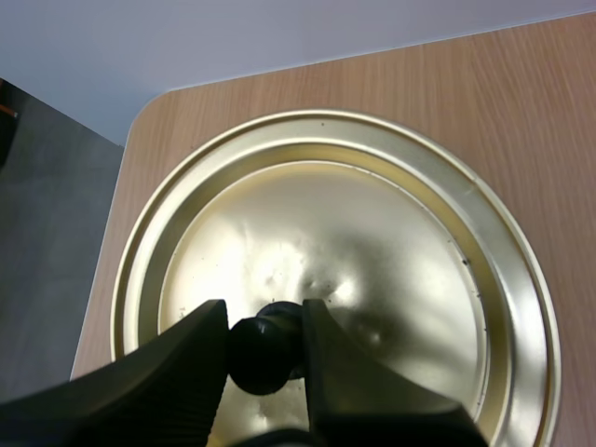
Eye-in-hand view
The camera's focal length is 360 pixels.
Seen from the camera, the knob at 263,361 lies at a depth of 112 mm.
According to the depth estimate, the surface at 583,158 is 227 mm from the camera.
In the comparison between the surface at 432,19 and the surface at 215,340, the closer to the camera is the surface at 215,340.
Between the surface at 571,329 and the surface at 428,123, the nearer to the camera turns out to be the surface at 571,329.
